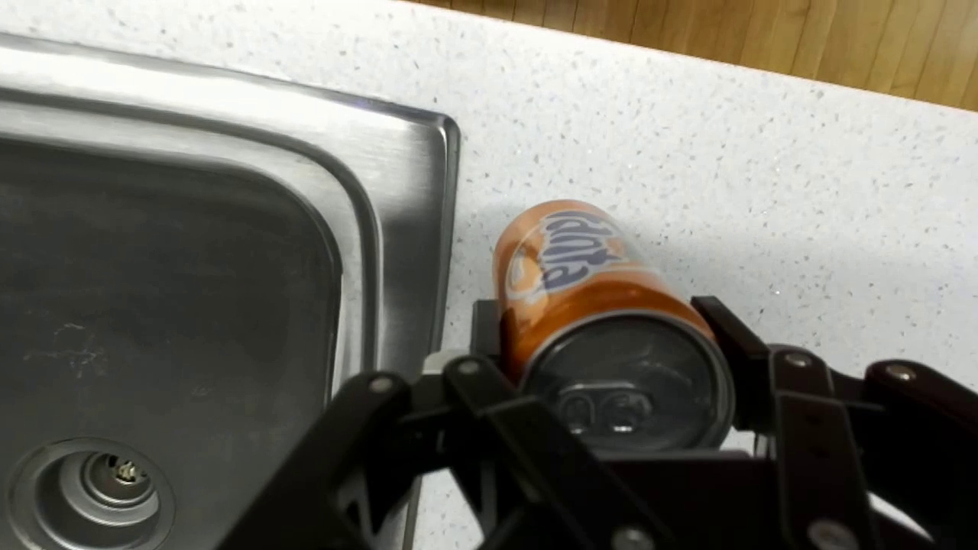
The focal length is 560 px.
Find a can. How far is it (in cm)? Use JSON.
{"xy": [609, 346], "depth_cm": 13.8}
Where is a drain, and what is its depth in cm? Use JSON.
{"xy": [89, 495], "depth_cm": 44.8}
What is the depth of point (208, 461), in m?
0.42
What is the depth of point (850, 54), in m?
1.11
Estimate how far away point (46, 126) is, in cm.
22.9
